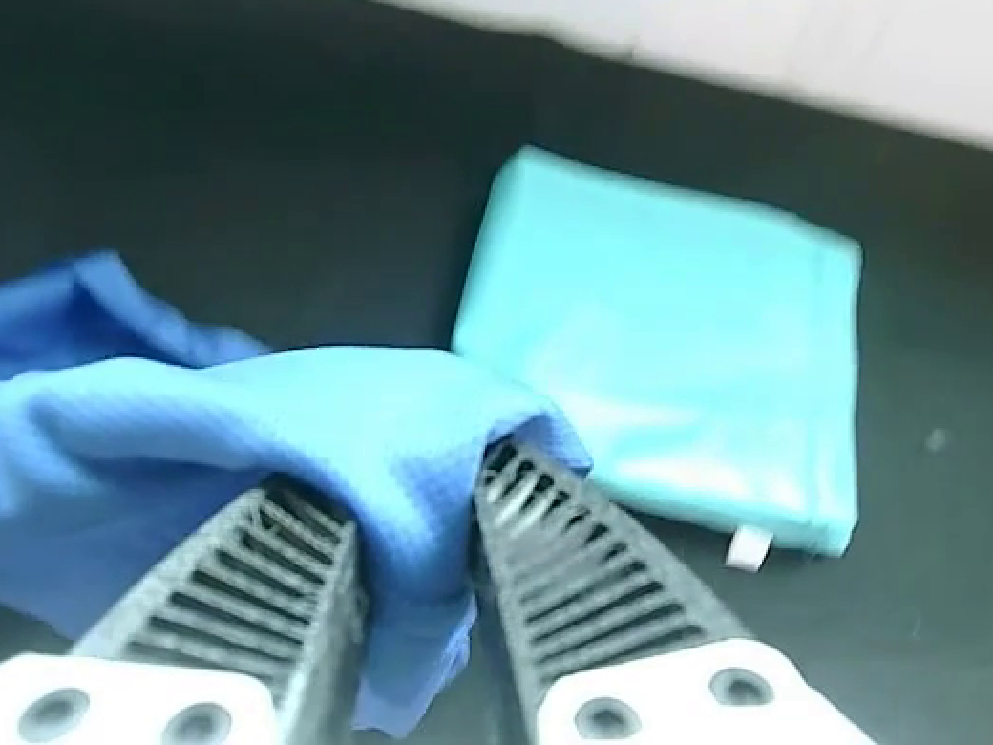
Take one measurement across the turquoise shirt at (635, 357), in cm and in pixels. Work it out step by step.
Actual span: about 17.5 cm
Endpoints: (459, 312), (855, 413)
Apparent span = sqrt((855 - 459)^2 + (413 - 312)^2) = 409 px
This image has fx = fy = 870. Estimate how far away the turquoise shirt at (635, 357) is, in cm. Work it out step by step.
Depth = focal length * actual span / apparent span = 870 * 17.5 / 409 = 37.2 cm
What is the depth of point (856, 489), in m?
0.380
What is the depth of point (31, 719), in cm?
7.2
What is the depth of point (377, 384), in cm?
12.0
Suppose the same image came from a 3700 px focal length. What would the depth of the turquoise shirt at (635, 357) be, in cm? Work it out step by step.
Depth = focal length * actual span / apparent span = 3700 * 17.5 / 409 = 158.3 cm
